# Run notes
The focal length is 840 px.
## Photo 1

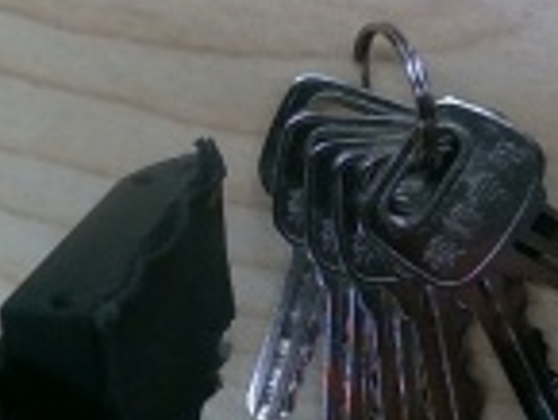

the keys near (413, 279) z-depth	11.8cm.
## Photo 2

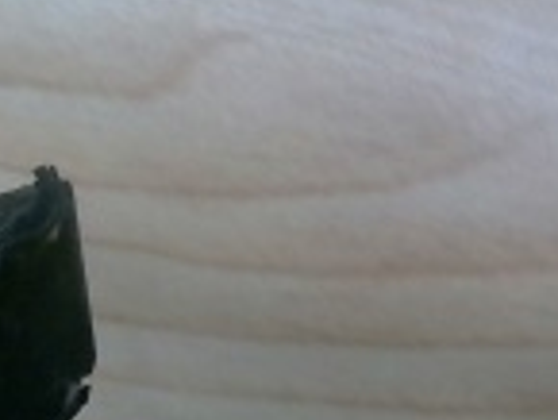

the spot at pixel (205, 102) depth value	13.4cm.
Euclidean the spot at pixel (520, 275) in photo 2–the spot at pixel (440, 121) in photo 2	2.7cm.
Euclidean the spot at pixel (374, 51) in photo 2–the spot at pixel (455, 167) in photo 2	2.2cm.
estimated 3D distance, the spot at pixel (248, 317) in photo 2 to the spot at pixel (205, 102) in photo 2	3.4cm.
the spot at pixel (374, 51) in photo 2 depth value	12.9cm.
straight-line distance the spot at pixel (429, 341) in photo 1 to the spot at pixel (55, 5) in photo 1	7.2cm.
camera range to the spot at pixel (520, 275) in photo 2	12.4cm.
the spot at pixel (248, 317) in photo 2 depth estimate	13.1cm.
